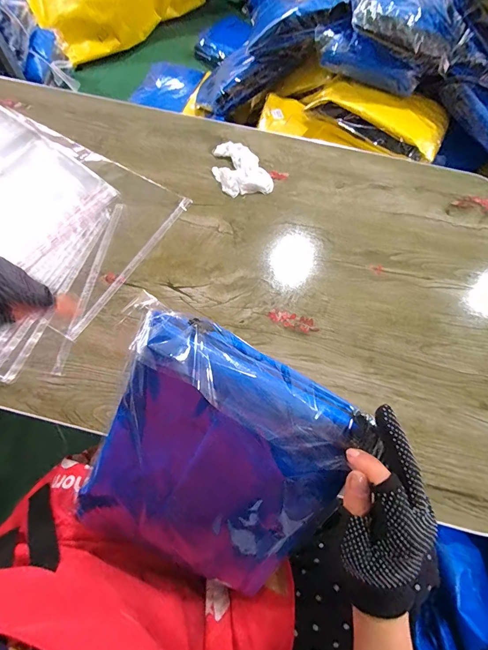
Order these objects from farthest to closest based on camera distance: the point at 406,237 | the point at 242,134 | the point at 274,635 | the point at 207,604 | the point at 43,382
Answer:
the point at 242,134 → the point at 406,237 → the point at 43,382 → the point at 207,604 → the point at 274,635

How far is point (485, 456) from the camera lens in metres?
0.452

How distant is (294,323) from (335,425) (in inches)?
9.66

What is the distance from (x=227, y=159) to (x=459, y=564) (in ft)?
2.653

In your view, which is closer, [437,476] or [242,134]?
[437,476]

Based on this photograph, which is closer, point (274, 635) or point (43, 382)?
point (274, 635)

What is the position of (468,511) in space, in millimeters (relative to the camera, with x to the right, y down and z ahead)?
(277, 231, 427)

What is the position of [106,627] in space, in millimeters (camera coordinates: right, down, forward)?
(-108, 239, 273)

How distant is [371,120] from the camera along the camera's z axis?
2.771 ft

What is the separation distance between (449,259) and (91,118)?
0.711 m

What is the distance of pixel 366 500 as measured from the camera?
25.3cm

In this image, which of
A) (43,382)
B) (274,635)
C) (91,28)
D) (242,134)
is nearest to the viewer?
(274,635)

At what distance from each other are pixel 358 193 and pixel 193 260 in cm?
31.9

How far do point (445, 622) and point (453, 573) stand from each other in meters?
0.068

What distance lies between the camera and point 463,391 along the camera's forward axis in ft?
1.576

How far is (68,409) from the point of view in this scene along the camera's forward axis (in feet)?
1.491

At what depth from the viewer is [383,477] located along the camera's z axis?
0.245 metres

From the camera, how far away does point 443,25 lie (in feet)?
2.634

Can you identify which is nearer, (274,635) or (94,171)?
(274,635)

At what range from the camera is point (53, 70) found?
4.080 ft

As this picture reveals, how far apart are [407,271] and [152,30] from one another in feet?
5.228

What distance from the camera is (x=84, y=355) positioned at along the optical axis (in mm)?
481

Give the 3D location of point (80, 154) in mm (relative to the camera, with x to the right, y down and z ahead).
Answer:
(-294, -307, 622)
